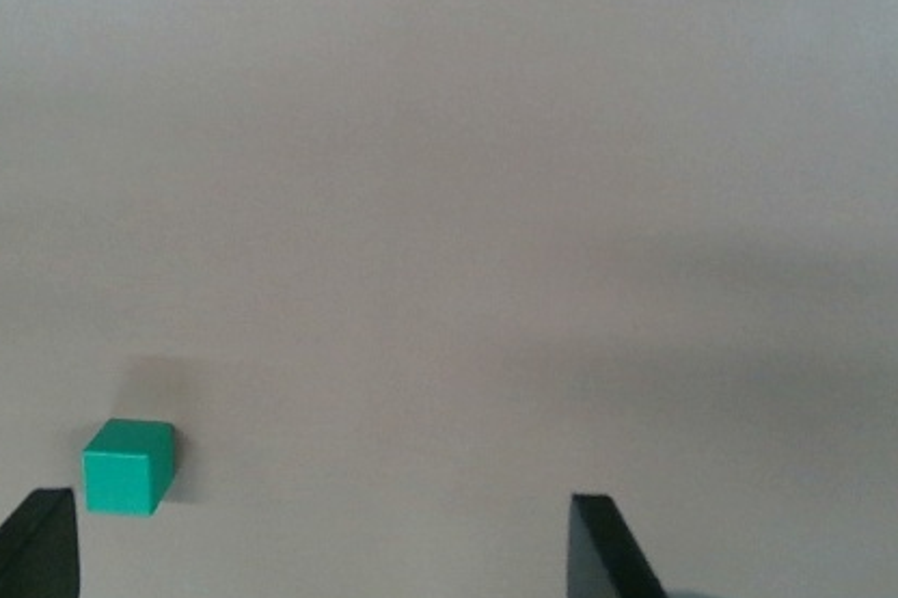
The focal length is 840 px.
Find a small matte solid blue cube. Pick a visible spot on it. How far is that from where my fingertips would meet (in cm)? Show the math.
Where the fingertips would meet: pixel (332, 514), depth ≈ 16.4 cm
Small matte solid blue cube: pixel (130, 456), depth ≈ 58.0 cm
Forward = object depth - fingertip depth = 58.0 - 16.4 = 41.6 cm
Right of the fingertips ≈ -16.8 cm
Down from the fingertips ≈ 11.2 cm
Total distance = √(forward² + right² + down²) = √(41.6² + (-16.8)² + 11.2²) = 46.2 cm
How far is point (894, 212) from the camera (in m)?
0.556
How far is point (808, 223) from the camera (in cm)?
56.2
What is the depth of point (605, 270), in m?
0.578
